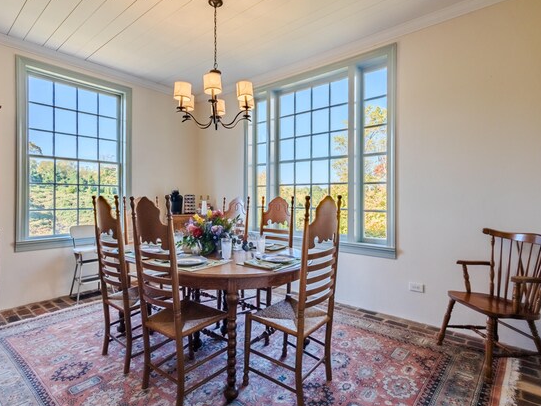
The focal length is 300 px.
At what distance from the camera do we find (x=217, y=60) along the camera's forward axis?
3758mm

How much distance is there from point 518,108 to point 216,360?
3.15 meters

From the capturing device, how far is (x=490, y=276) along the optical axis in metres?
2.52

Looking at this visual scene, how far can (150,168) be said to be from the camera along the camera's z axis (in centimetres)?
451

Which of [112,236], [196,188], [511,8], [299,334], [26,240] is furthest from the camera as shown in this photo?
[196,188]

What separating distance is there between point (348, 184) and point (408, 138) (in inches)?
31.2

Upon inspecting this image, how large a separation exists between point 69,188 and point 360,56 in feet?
12.7

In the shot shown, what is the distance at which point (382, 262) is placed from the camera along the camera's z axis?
10.8ft

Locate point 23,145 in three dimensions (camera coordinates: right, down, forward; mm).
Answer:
(-2791, -650, 3324)

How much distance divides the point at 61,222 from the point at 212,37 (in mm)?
2878

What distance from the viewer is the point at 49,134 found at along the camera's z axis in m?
3.59

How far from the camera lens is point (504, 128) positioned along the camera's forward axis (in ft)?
8.57

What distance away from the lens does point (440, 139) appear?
9.57 ft

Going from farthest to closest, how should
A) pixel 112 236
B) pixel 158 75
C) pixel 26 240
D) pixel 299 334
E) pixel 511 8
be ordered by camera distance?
pixel 158 75 > pixel 26 240 > pixel 511 8 > pixel 112 236 > pixel 299 334

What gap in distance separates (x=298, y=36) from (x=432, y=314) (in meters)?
3.12

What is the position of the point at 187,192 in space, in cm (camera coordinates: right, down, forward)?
(-140, -18, 504)

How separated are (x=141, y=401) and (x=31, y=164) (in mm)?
3066

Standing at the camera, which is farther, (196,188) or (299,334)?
(196,188)

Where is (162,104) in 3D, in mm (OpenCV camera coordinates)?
(-1687, -1536, 4655)

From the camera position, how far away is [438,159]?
293cm

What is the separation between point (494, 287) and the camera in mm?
2610

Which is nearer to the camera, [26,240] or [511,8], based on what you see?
[511,8]
